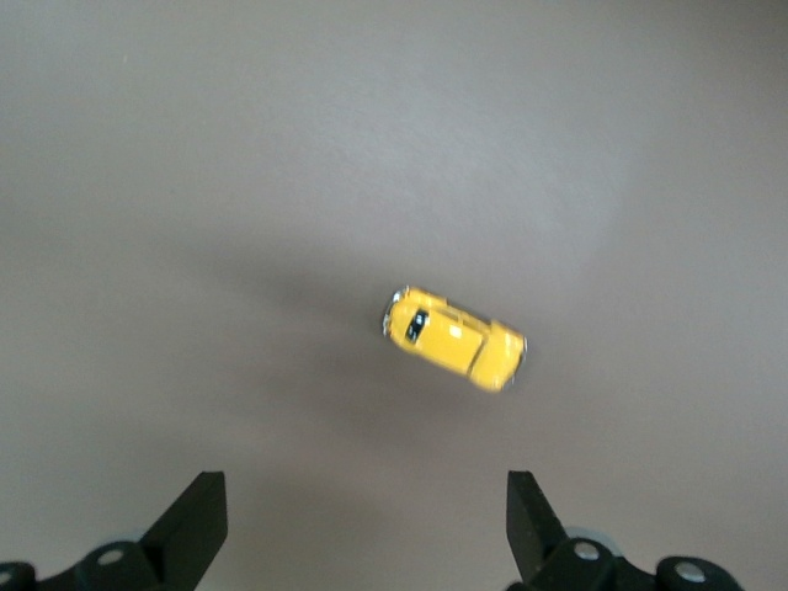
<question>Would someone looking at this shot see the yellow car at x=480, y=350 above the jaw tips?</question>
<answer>Yes.</answer>
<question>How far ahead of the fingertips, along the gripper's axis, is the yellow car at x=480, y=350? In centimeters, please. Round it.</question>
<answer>The yellow car at x=480, y=350: 19 cm.</answer>
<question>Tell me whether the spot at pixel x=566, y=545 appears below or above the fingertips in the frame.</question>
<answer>The spot at pixel x=566, y=545 appears below the fingertips in the frame.</answer>
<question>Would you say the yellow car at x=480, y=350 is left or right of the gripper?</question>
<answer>Right for the yellow car at x=480, y=350.</answer>
